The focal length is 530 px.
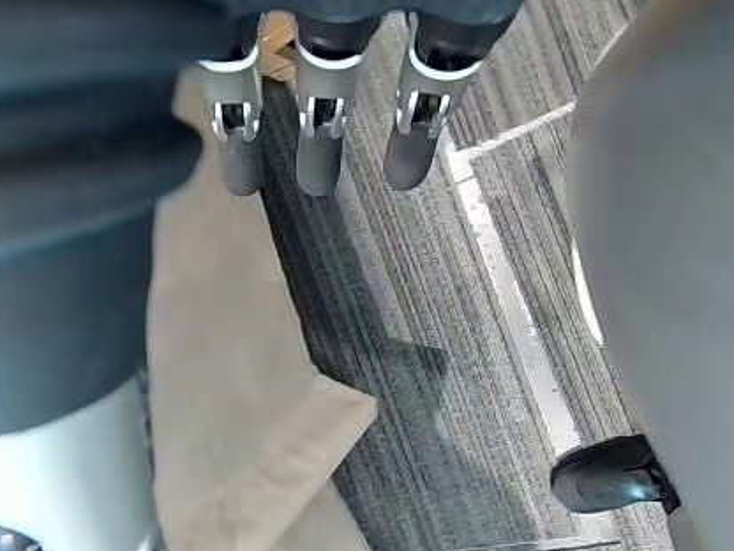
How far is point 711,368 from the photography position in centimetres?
11.2

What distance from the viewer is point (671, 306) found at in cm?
11.7

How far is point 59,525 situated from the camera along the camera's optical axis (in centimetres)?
6.5

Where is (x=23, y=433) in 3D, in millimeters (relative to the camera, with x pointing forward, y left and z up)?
(60, 43, -20)

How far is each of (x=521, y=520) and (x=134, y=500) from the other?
65.9 cm

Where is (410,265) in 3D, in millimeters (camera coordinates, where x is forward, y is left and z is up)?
(651, -49, 11)

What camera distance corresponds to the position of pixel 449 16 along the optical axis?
0.287 ft

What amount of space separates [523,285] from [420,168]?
0.487 meters

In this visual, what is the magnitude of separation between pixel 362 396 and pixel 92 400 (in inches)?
16.94

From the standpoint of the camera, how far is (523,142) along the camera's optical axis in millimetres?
616

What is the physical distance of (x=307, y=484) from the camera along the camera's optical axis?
0.412 metres

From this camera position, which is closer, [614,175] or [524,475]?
[614,175]

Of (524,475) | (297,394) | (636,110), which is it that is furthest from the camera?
(524,475)

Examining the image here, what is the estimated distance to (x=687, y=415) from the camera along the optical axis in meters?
0.122

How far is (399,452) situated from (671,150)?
1.993 ft

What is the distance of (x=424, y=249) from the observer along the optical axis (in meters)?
0.646

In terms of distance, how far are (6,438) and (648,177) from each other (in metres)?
0.122

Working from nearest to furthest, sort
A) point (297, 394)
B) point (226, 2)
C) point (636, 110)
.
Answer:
point (226, 2), point (636, 110), point (297, 394)

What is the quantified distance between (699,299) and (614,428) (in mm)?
571

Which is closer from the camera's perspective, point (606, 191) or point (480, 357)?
point (606, 191)

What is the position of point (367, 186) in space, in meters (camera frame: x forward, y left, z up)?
(0.658, 0.001, 0.106)

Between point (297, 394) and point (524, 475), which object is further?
point (524, 475)

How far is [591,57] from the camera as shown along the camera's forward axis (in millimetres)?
597
